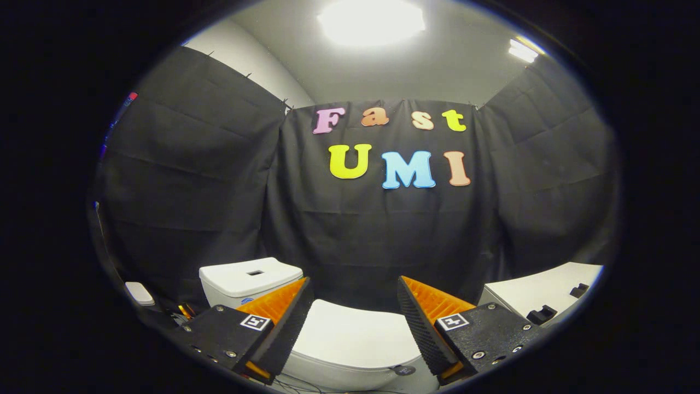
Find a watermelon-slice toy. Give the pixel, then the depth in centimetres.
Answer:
Not in frame.
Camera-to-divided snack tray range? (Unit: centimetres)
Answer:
Can't see any divided snack tray.
